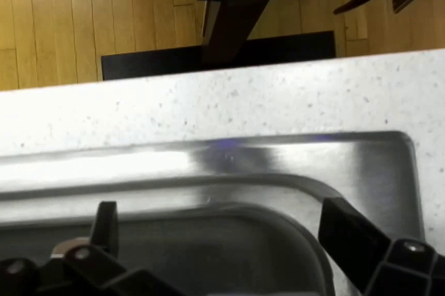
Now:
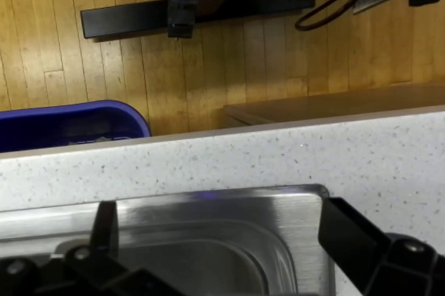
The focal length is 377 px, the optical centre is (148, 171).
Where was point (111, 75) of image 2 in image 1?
hidden
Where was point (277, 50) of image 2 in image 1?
hidden
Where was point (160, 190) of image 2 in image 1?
[189, 135]
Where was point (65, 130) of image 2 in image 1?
hidden
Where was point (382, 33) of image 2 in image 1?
hidden
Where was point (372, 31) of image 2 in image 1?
hidden
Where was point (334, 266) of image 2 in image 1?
hidden
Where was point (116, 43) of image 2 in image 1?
hidden
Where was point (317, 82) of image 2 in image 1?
hidden
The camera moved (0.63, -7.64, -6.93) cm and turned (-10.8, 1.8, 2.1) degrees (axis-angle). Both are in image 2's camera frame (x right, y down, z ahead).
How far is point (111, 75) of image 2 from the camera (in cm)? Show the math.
Match in image 1: hidden, so can't triangulate
Depth by eye ≈ 110.0 cm
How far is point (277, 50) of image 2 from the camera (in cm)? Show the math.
Match in image 1: hidden, so can't triangulate
Depth by eye ≈ 107.4 cm
